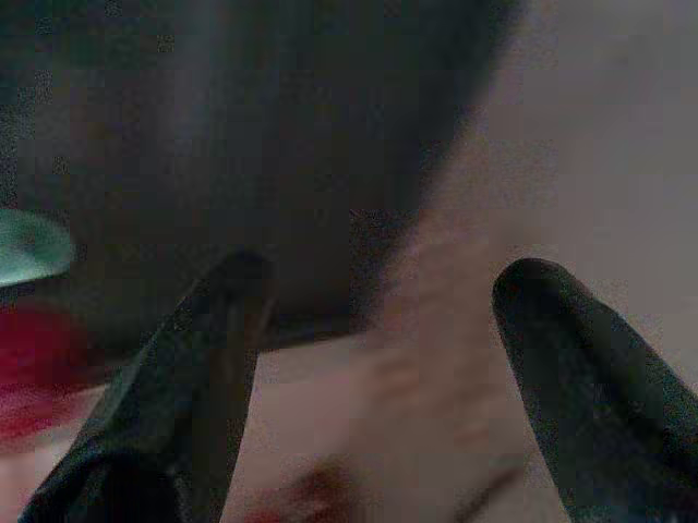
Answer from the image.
lens-to-spot at 408,275 distance (meters)	0.83
lens-to-spot at 545,279 distance (meters)	0.09
lens-to-spot at 182,402 distance (meters)	0.06
lens-to-spot at 410,198 distance (meters)	0.84
lens-to-spot at 371,272 distance (meters)	0.88
lens-to-spot at 238,286 distance (meters)	0.08
depth of the spot at 228,447 (meters)	0.07
direct distance the spot at 182,402–the spot at 408,275 (meters)	0.78
